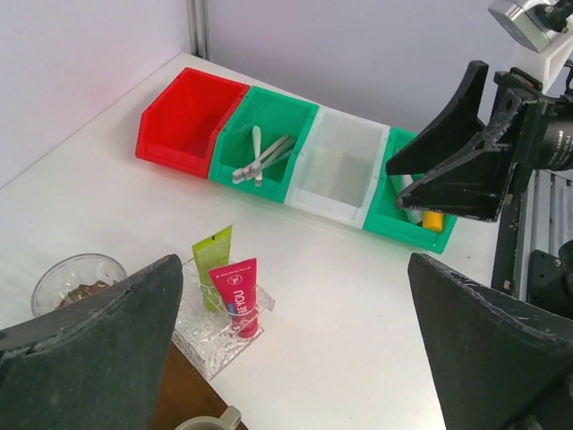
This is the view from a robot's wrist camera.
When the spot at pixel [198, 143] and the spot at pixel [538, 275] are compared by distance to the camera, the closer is the spot at pixel [538, 275].
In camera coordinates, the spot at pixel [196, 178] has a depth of 24.4 inches.
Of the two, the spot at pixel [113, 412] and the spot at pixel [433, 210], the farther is the spot at pixel [433, 210].
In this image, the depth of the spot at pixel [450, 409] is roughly 4.3 inches.
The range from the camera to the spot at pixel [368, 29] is 26.9 inches.
